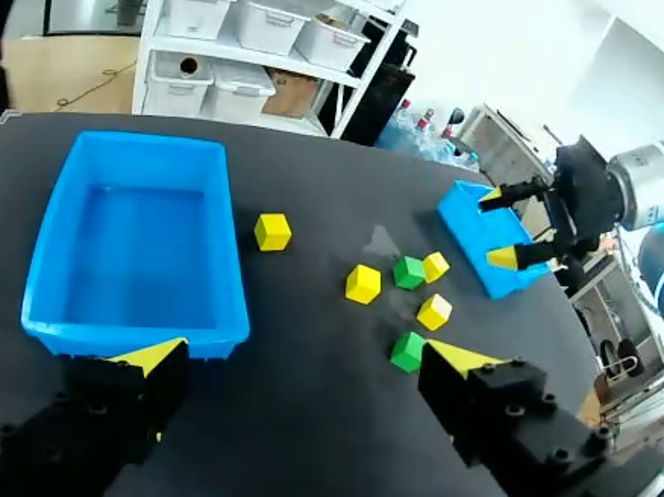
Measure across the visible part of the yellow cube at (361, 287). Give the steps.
Real size ≈ 4.2 cm
Endpoints: (357, 302), (369, 267)
Apparent size = √((369 - 357)² + (302 - 267)²) = 37 px
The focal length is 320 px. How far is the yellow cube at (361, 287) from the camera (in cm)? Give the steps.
Distance from the camera = focal length · real size / apparent size = 320 · 4.2 / 37 = 36.3 cm
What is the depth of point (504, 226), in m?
0.596
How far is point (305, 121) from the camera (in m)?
1.837
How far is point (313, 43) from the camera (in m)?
1.346
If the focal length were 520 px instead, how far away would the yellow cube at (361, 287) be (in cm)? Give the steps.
Distance from the camera = focal length · real size / apparent size = 520 · 4.2 / 37 = 59.0 cm
